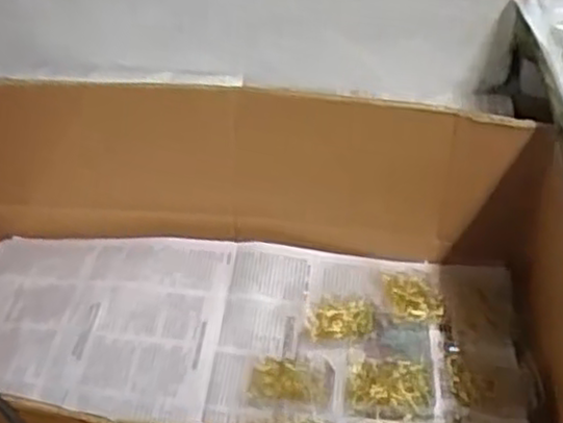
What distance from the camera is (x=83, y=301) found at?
747mm

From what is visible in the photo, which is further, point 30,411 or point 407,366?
point 407,366

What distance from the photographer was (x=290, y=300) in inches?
29.61

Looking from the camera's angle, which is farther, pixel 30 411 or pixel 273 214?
pixel 273 214

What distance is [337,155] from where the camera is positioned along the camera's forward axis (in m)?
0.727

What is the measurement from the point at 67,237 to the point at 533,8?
544 mm

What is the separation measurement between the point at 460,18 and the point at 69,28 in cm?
39.5

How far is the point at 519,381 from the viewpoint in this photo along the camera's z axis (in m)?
0.676

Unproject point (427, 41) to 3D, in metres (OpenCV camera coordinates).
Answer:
(0.147, -0.173, 0.777)

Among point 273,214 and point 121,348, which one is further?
point 273,214

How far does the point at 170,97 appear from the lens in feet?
2.376

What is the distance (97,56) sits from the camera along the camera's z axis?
0.787 m

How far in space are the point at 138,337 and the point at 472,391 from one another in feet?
1.008

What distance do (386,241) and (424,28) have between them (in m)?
0.217

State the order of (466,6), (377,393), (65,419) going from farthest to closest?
(466,6)
(377,393)
(65,419)

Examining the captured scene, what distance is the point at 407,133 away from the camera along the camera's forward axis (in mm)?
692

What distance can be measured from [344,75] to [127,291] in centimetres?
32.1

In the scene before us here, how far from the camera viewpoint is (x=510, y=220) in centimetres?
75.7

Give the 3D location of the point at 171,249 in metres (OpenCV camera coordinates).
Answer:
(-0.118, 0.041, 0.802)

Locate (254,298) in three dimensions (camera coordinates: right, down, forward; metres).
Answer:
(-0.027, 0.087, 0.760)

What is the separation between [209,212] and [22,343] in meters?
0.231

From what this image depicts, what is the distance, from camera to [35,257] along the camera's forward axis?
31.92 inches

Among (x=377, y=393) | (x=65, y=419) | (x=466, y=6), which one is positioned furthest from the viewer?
(x=466, y=6)
